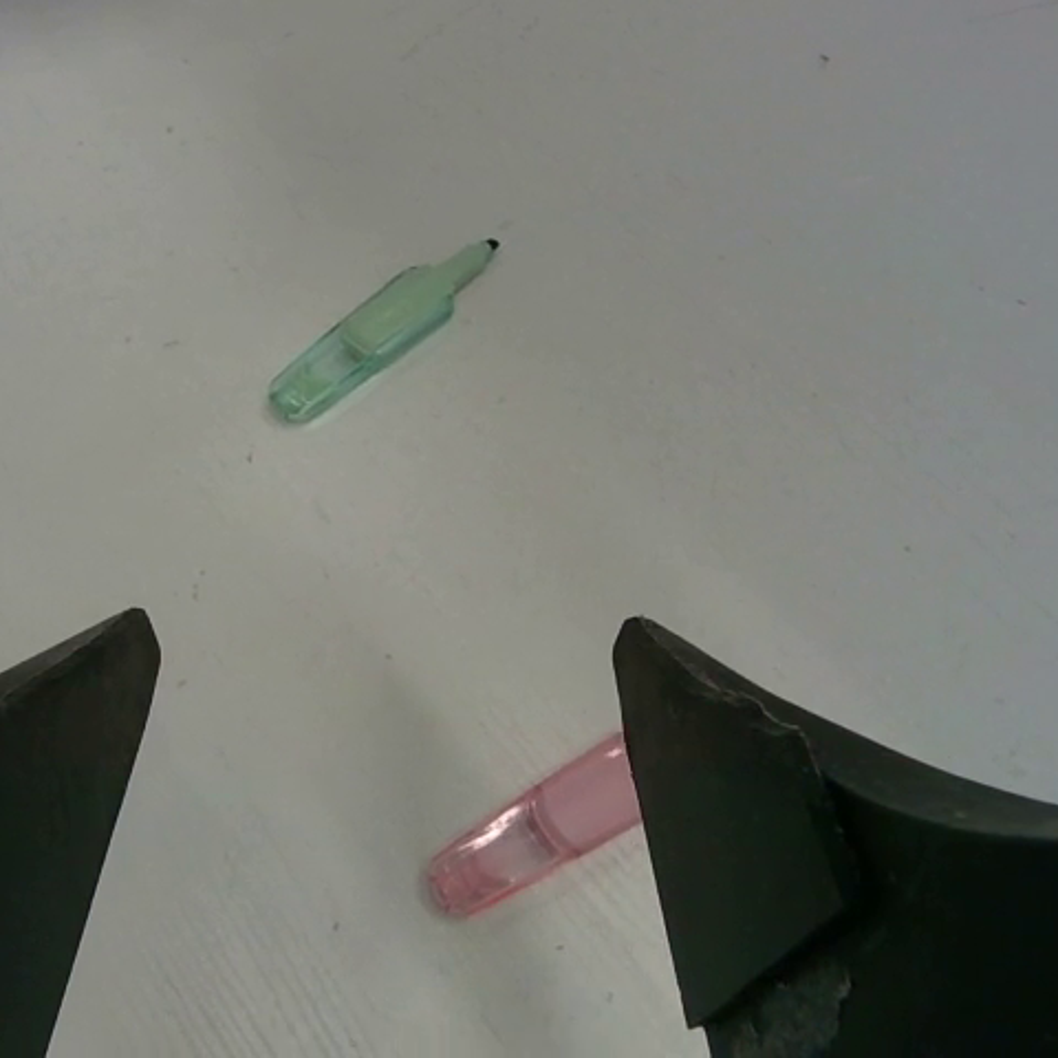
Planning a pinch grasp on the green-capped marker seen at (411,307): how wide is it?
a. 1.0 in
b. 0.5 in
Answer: a.
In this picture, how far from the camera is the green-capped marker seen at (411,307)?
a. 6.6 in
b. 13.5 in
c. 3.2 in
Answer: b.
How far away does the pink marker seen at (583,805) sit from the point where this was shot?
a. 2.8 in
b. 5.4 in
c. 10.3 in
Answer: c.
